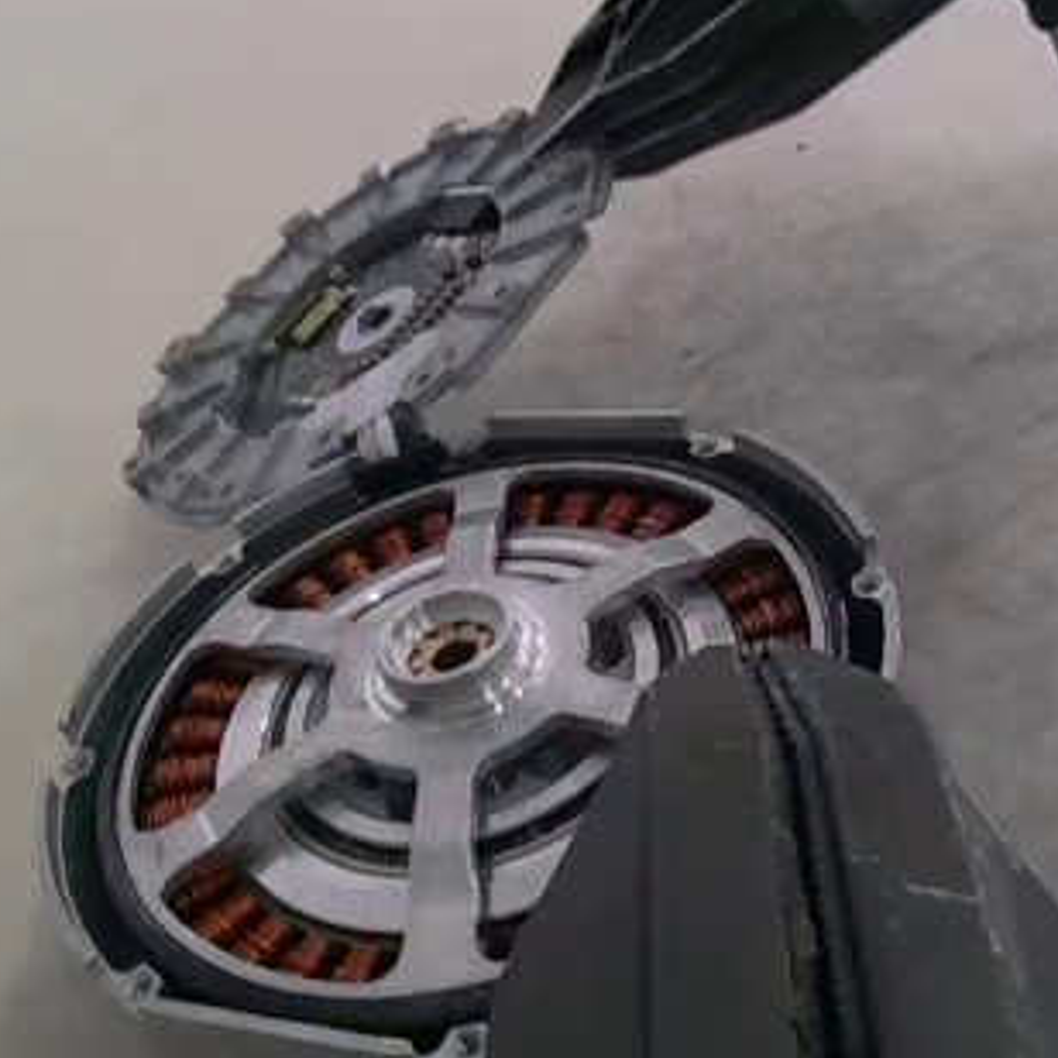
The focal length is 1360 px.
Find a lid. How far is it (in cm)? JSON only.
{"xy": [383, 307], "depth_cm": 20.8}
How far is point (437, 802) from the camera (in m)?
0.142
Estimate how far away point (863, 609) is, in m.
0.149
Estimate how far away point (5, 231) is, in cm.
37.4
